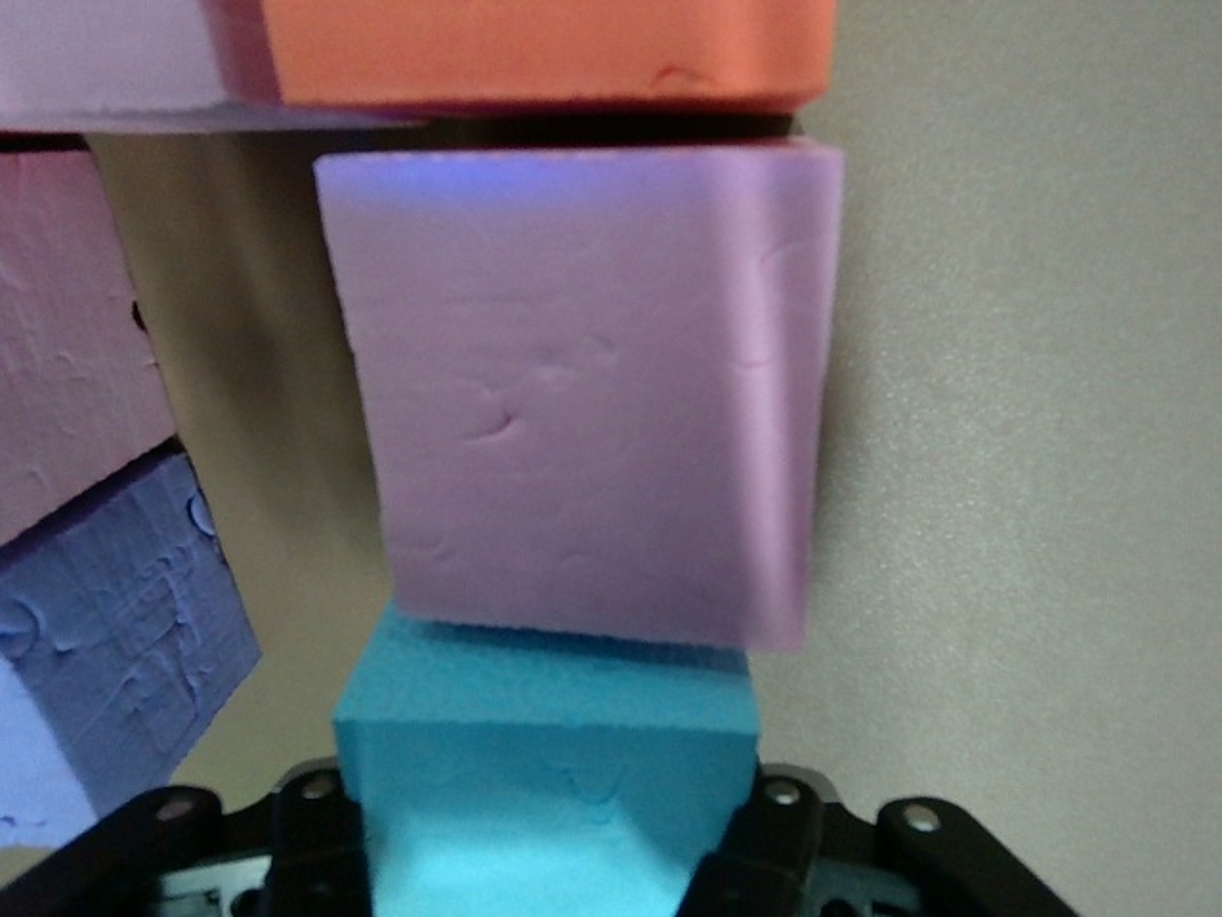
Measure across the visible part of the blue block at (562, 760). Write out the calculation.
Real size ≈ 5.9 cm
Opposite edges: (340, 760), (757, 760)
Size in pixels = 757 - 340 = 417 px
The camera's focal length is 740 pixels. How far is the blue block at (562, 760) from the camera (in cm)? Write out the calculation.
Depth = focal length · real size / size in pixels = 740 · 5.9 / 417 = 10.5 cm
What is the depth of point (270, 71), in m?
0.08
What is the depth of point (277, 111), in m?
0.09
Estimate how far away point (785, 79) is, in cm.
7.3
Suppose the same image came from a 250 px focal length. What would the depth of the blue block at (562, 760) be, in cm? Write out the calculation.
Depth = focal length · real size / size in pixels = 250 · 5.9 / 417 = 3.5 cm
